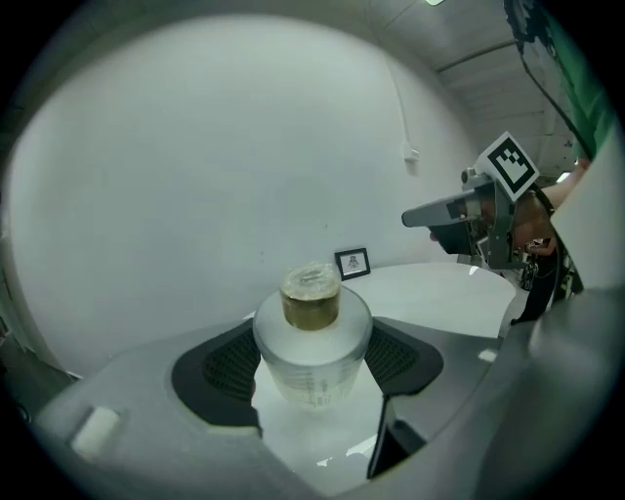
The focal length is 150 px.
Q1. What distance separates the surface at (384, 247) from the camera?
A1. The depth is 26.4 in.

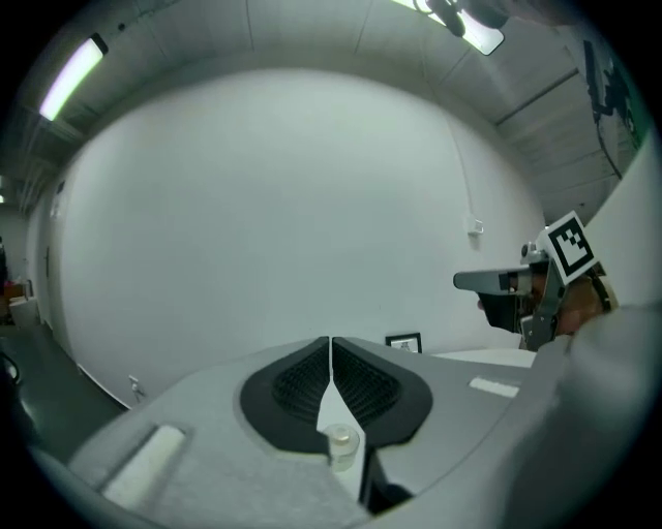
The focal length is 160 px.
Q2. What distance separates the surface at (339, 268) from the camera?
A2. The depth is 20.4 in.

